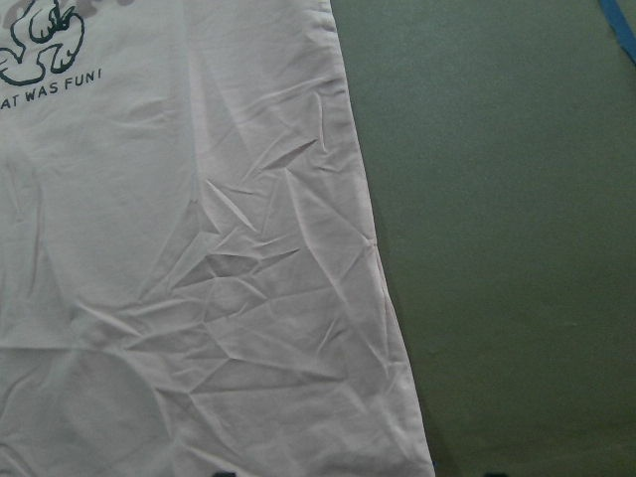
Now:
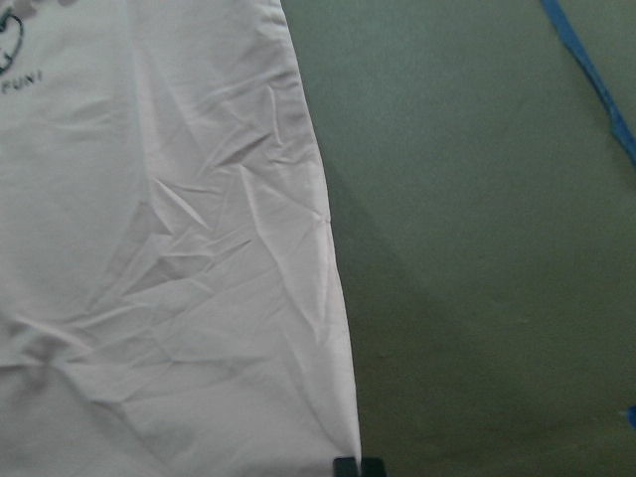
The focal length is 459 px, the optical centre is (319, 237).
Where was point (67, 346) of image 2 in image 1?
[122, 333]
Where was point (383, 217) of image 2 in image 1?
[433, 218]
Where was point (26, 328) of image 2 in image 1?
[83, 312]
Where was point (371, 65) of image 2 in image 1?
[422, 67]
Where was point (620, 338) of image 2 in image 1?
out of view
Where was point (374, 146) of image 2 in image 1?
[424, 148]
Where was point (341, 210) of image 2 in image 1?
[391, 210]
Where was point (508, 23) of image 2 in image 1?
[563, 26]
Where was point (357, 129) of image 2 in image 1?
[408, 131]
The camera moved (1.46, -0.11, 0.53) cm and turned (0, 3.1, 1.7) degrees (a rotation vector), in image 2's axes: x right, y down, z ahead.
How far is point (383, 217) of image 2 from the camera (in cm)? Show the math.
Same point in image 1: (433, 218)
Lens distortion: small
Without the rotation = (433, 218) rotated by (0, -3.1, -1.7) degrees = (406, 215)
Shift in x = 406 − 383 = 23 px
Pixels from centre = 406 − 319 = 87 px
Depth = (focal length × move right − pixels from centre × move ahead) / shift = (459 × 1.46 − 87 × 0.53) / 23 = (670.14 − 46.11) / 23 = 624.03 / 23 = 27.1 cm
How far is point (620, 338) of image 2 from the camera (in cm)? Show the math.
Same point in image 1: out of view, so can't triangulate
Depth by eye ≈ 22.6 cm
